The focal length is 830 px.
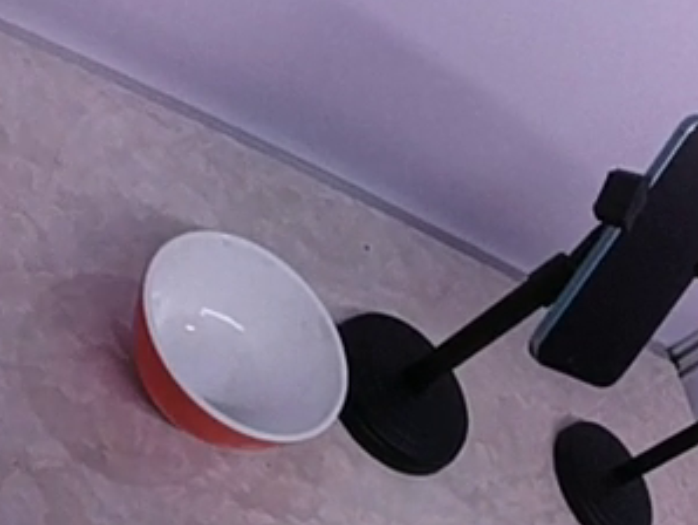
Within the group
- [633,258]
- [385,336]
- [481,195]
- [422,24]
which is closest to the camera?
[633,258]

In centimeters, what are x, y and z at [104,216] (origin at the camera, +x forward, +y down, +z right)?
(45.6, -2.7, -13.8)

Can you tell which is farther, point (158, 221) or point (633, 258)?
point (158, 221)

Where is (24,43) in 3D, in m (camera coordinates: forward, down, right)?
(0.521, -0.150, -0.220)

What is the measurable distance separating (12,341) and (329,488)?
188 mm

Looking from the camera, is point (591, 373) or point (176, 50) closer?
point (591, 373)

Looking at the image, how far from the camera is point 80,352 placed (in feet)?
1.28

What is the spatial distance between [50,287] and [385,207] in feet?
1.11

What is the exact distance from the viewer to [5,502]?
31.8 centimetres

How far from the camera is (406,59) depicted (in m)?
0.59

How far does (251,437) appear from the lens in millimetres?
357

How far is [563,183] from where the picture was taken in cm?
70.9

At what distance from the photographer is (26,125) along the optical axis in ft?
1.49

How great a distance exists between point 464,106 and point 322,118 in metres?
0.11

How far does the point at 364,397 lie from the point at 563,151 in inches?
12.24

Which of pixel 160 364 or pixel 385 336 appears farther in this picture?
pixel 385 336

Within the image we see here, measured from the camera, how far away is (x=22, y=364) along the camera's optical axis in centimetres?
36.4

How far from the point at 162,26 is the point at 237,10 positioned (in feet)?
0.17

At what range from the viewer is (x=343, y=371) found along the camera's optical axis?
42.1cm

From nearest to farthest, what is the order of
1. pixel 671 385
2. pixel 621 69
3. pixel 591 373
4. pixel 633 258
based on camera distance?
pixel 633 258 < pixel 591 373 < pixel 621 69 < pixel 671 385

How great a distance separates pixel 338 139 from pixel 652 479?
0.41 m

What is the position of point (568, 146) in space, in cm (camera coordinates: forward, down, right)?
(67.6, -10.0, 18.2)

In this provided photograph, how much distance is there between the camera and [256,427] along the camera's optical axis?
39.7 centimetres
